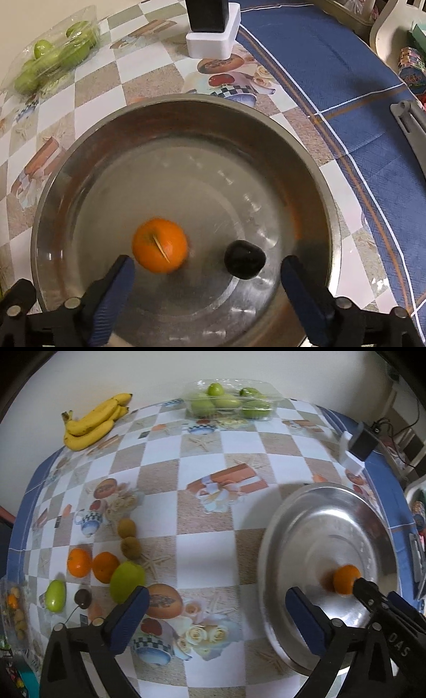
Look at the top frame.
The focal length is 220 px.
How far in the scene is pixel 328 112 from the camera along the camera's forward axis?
19.5 cm

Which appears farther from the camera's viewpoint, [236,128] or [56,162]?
[56,162]

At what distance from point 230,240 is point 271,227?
0.031 metres

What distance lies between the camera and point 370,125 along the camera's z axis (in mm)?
187

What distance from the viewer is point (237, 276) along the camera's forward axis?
0.135 metres

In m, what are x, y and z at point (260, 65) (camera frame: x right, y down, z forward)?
(0.054, -0.122, 0.226)

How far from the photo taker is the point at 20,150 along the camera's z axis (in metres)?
0.218

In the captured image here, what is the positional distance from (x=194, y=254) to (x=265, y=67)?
207mm

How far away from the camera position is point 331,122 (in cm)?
19.0

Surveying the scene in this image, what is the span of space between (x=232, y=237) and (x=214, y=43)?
20.1 cm

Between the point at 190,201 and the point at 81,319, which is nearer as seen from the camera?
the point at 81,319

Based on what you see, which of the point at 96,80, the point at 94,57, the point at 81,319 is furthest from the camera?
the point at 94,57

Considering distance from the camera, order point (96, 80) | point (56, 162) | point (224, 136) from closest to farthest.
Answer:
1. point (224, 136)
2. point (56, 162)
3. point (96, 80)

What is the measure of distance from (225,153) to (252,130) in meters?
0.031

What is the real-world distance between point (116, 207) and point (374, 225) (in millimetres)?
223

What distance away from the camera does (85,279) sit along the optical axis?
0.492 feet

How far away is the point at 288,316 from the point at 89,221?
0.179 m

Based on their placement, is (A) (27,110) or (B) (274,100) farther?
(A) (27,110)

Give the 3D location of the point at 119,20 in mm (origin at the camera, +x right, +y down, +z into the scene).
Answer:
(-170, -295, 316)

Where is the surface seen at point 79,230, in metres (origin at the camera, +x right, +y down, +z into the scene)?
(-0.118, 0.048, 0.166)

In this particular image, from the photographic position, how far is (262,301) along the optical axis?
5.41 inches

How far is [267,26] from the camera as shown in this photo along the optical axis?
26.2 cm

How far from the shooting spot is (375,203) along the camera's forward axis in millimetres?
156
